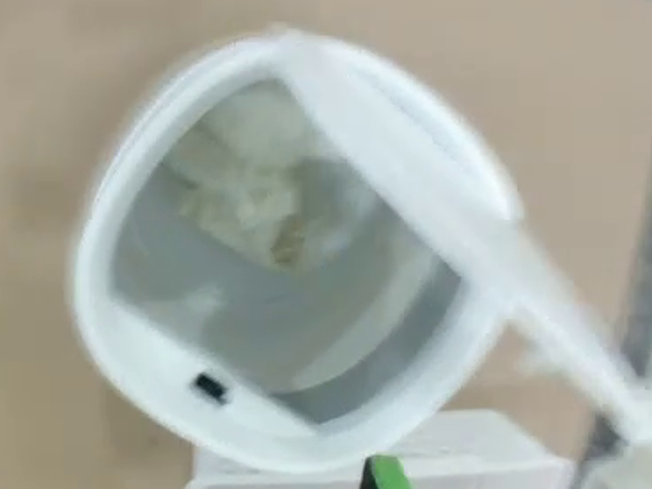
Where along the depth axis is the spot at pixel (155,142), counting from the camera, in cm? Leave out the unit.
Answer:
17.4
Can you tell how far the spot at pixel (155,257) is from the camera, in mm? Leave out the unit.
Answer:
303
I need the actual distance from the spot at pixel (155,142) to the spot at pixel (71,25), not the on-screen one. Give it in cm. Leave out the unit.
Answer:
14.4
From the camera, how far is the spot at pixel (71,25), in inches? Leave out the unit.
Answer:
10.8
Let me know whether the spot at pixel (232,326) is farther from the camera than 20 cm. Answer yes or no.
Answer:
yes
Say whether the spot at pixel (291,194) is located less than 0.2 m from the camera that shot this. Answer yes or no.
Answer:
no
